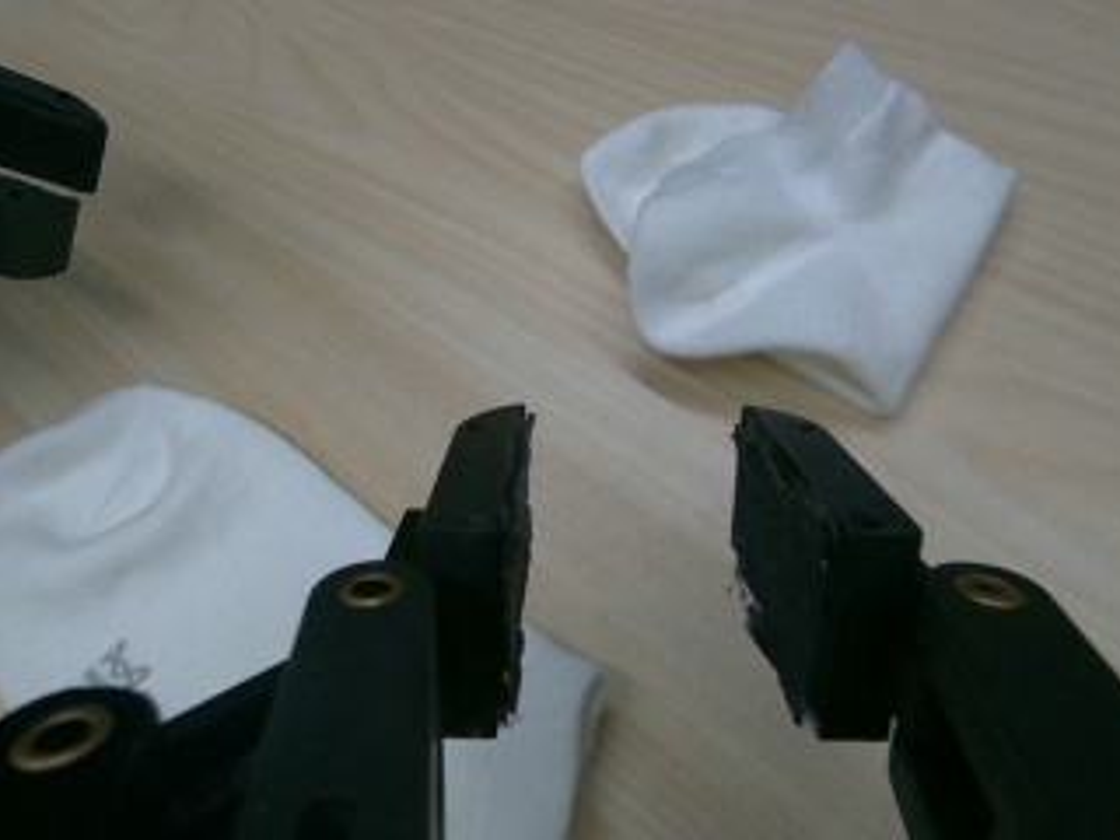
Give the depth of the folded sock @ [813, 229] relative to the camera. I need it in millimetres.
185 millimeters
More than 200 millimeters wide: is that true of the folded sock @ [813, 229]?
No
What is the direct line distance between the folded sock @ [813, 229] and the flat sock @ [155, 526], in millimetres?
174 millimeters
